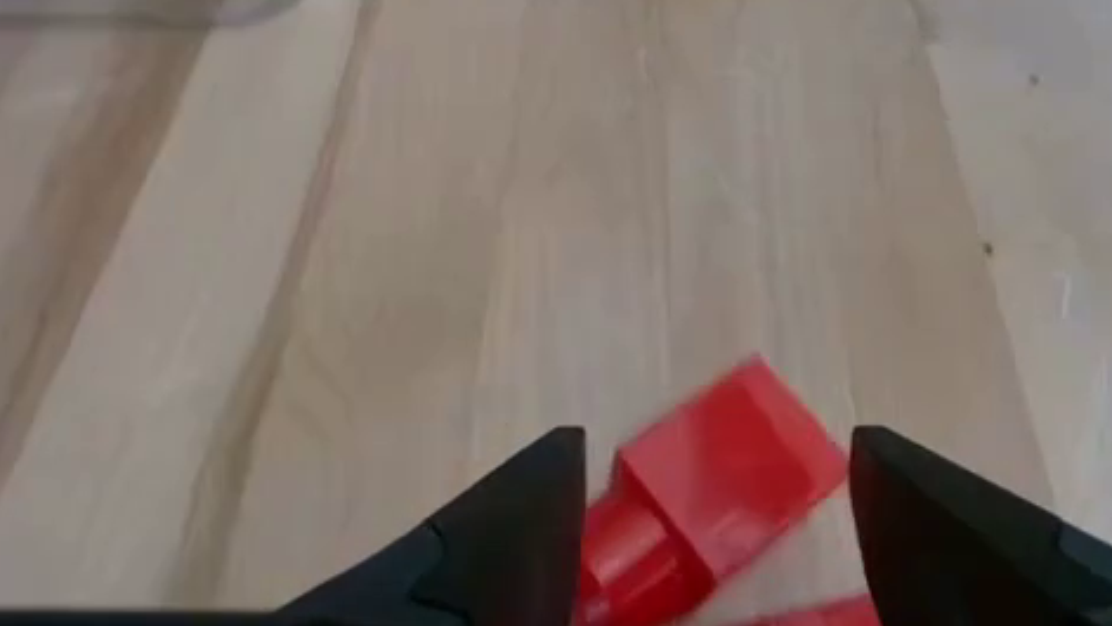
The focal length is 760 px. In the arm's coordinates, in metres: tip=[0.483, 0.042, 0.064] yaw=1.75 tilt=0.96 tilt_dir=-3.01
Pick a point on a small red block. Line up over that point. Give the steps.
Small red block: pixel (709, 487)
Spot straight below the gripper: (686, 536)
Offset right in the image ≈ 0.005 m
Offset up in the image ≈ 0.009 m
Image right, in the arm's axes = (cos(yaw), sin(yaw)) = (cos(1.75), sin(1.75)) = (-0.178, 0.984)
Image up, in the arm's axes = (-sin(yaw), cos(yaw)) = (-0.984, -0.178)
Move = offset right × image right + offset up × image up = 0.005 × (-0.178, 0.984) + 0.009 × (-0.984, -0.178) = (-0.010, 0.003) m
Target = tip + move = (0.483, 0.042) + (-0.010, 0.003) = (0.473, 0.045) m
Distance to move = √((-0.010)² + 0.003²) = 0.010 m
Lined up to begin with (within 0.02 m)? 0.010 < 0.02, so yes
